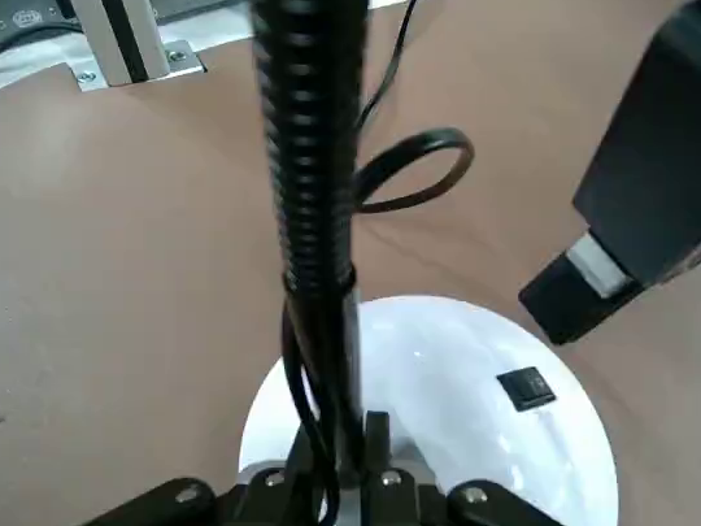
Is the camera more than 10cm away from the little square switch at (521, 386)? yes
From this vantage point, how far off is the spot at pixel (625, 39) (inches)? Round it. 16in
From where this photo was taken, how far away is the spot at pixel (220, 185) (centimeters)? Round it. 29cm
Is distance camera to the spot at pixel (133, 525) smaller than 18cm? yes
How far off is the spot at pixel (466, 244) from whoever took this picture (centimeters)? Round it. 26cm
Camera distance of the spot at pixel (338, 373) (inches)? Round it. 4in
